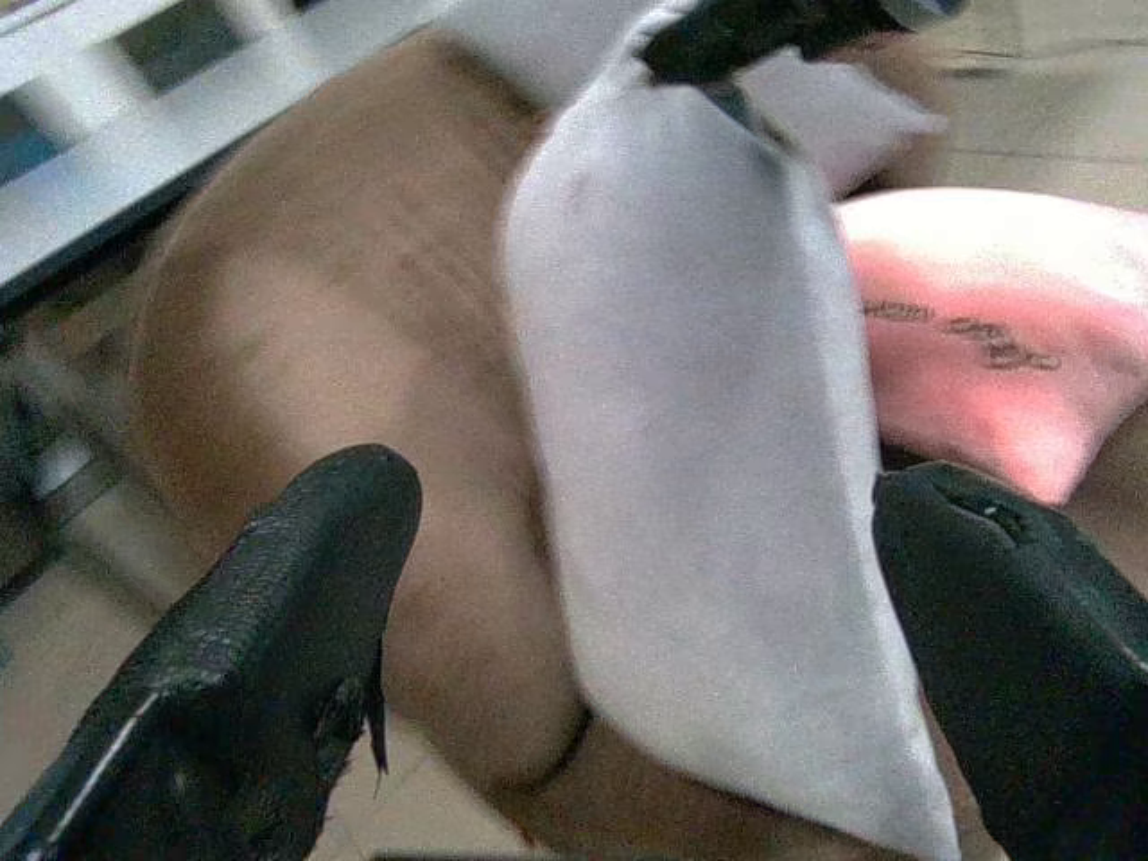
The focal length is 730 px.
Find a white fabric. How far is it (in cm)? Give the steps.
Position in the image: (687, 314)
Edges: (634, 35), (775, 806)
Span in pixels = sqrt((775 - 634)^2 + (806 - 35)^2) = 784 px
Real span ≈ 40.4 cm
Depth = focal length * real span / span in pixels = 730 * 40.4 / 784 = 37.6 cm
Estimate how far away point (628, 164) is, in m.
0.345
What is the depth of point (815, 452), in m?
0.345
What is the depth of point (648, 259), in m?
0.350
